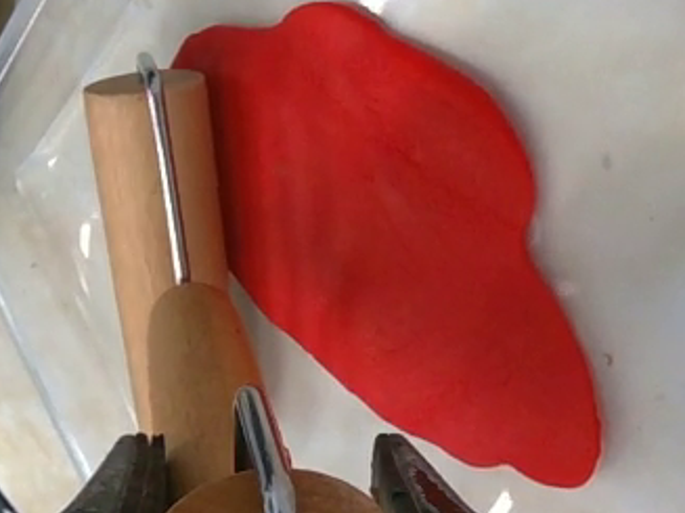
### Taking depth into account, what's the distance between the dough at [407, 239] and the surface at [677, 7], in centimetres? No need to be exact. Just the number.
7

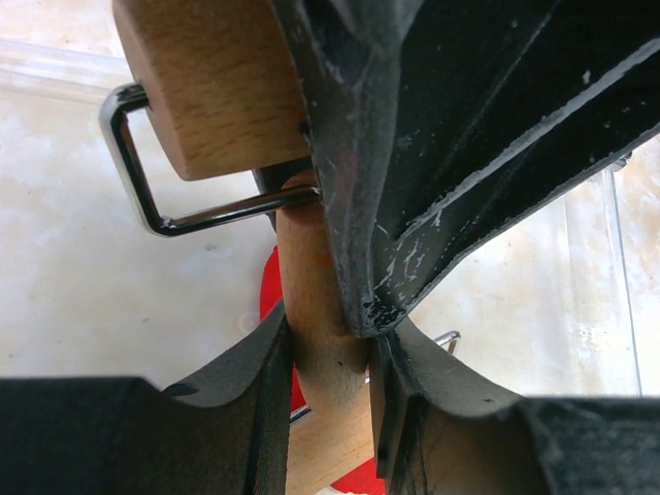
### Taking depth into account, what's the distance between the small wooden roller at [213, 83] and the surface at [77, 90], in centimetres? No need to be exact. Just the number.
22

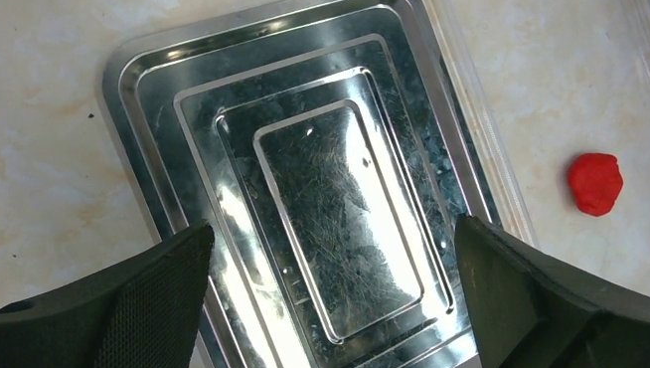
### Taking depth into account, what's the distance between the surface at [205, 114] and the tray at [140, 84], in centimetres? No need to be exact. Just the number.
5

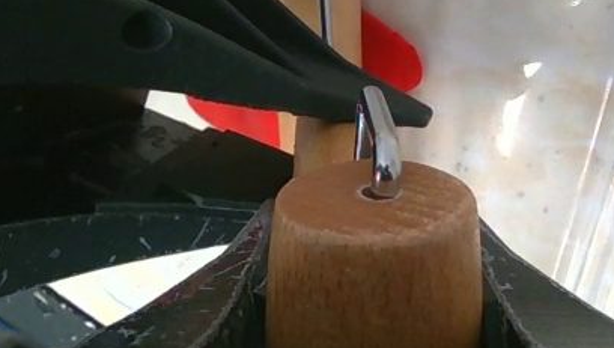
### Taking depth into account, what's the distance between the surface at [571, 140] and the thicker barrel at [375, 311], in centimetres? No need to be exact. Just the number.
15

